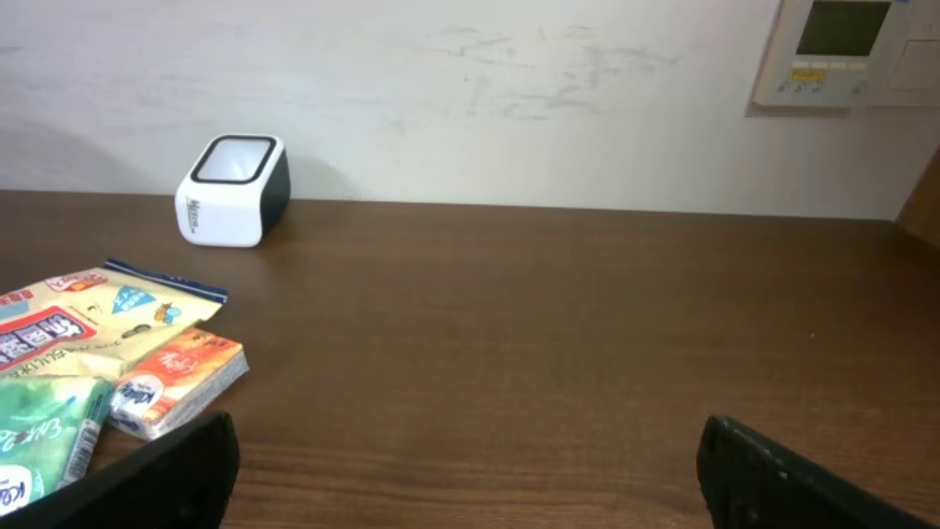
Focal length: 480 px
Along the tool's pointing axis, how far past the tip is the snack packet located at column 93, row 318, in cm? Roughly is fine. 23 centimeters
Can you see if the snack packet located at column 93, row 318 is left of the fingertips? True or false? true
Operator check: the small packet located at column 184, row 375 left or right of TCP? left
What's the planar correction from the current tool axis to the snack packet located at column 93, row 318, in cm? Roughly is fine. left by 28 centimeters and down by 11 centimeters
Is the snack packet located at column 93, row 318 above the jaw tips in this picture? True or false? true
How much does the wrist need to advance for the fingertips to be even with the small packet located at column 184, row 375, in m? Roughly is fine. 0.17 meters
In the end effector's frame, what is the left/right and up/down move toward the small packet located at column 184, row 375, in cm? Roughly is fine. left by 18 centimeters and down by 12 centimeters
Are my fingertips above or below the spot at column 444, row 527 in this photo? above
